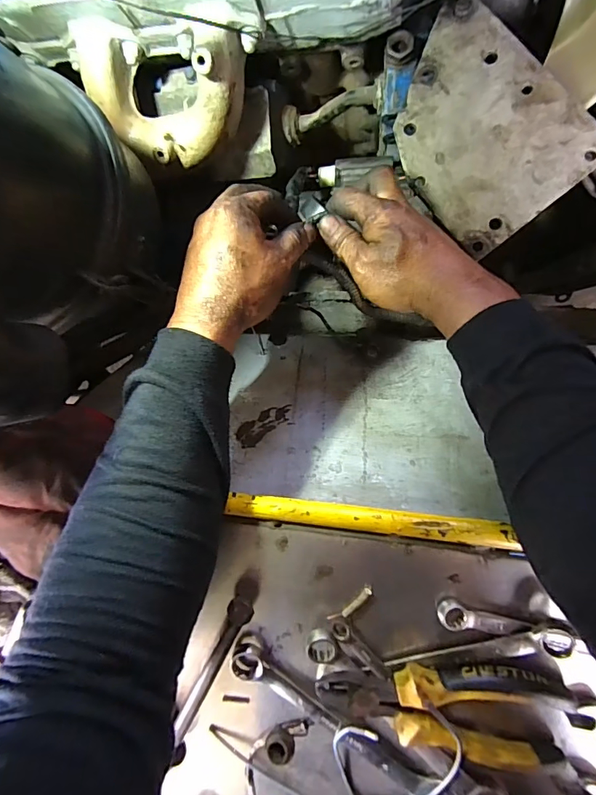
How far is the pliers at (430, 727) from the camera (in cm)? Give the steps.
Opposite edges: (347, 704), (552, 740)
Physical span across the view ~ 13.5 cm
Apparent span = sqrt((552 - 347)**2 + (740 - 704)**2) = 208 px
Focal length ~ 430 px
Distance = focal length * physical span / apparent span = 430 * 13.5 / 208 = 27.9 cm
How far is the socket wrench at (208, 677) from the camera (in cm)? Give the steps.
Opposite edges: (247, 599), (170, 765)
Physical span across the view ~ 13.5 cm
Apparent span = sqrt((247 - 170)**2 + (765 - 599)**2) = 183 px
Distance = focal length * physical span / apparent span = 430 * 13.5 / 183 = 31.7 cm
